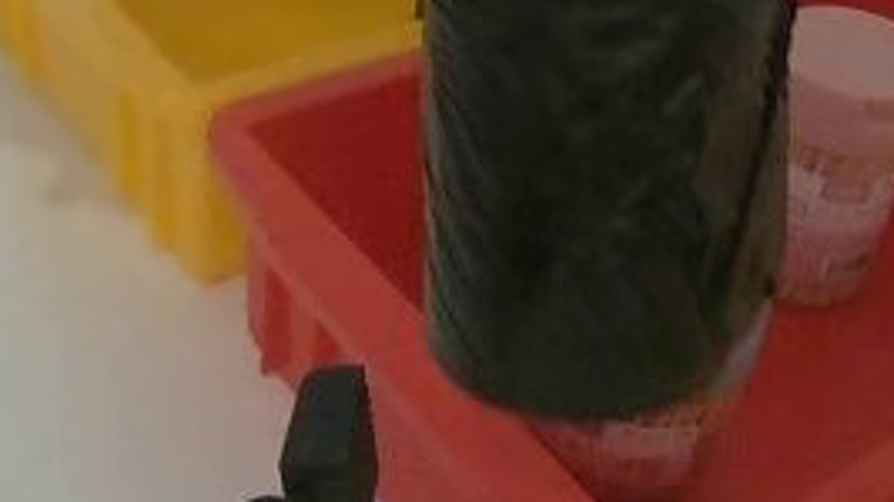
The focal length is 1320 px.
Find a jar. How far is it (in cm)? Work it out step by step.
Position in the image: (858, 145)
Endpoints: (846, 293), (869, 16)
Apparent size = √((869 − 846)² + (293 − 16)²) = 278 px
Actual size ≈ 8.3 cm
Distance from the camera = focal length × actual size / apparent size = 1320 × 8.3 / 278 = 39.4 cm
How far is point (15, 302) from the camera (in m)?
0.360
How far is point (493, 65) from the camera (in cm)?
15.8
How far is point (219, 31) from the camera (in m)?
0.474
